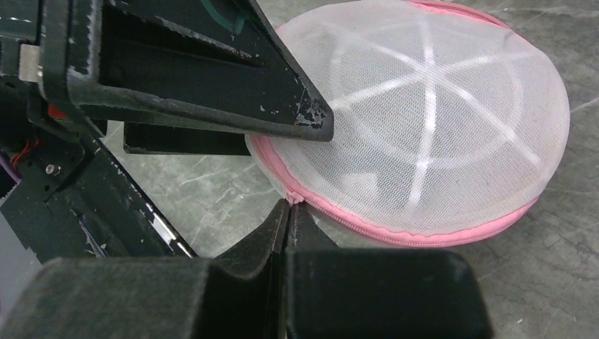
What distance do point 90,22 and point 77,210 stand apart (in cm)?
30.4

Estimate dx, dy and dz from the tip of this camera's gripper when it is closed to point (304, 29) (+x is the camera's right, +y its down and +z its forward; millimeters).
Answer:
(5, -89, 6)

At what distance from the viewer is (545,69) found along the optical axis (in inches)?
6.11

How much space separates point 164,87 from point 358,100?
0.283ft

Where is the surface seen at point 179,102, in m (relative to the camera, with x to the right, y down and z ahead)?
(-0.035, -0.018, 0.085)

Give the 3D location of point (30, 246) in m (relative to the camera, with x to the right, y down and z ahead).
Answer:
(-0.277, 0.079, 0.306)

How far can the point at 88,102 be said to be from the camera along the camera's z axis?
0.070 m

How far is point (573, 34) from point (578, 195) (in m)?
0.126

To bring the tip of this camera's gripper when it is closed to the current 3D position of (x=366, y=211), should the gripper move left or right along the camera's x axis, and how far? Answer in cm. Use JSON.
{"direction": "right", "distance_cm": 3.4}

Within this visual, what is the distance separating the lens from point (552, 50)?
9.29 inches

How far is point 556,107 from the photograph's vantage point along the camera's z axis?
0.151 m

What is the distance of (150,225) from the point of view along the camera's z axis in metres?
0.284

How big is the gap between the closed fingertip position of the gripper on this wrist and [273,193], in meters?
0.116

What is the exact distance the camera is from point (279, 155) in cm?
14.1

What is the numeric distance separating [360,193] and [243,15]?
3.41 inches

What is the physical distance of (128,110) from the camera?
0.263 feet

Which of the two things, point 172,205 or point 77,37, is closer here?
point 77,37

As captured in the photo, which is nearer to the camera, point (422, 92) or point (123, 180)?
point (422, 92)

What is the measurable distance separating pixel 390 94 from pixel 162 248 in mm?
240

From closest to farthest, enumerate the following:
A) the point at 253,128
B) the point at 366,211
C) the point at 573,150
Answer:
the point at 253,128
the point at 366,211
the point at 573,150

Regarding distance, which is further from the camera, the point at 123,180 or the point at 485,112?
the point at 123,180

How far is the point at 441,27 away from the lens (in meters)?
0.155

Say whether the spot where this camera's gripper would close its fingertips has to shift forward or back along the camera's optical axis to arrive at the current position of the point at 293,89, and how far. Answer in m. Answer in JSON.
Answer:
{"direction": "back", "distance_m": 0.036}

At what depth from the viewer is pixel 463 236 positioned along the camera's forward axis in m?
0.141

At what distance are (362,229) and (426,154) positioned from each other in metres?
0.045

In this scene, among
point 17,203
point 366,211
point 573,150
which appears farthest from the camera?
point 17,203

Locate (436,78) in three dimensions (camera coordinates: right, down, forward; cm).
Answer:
(6.2, -4.2, 14.4)
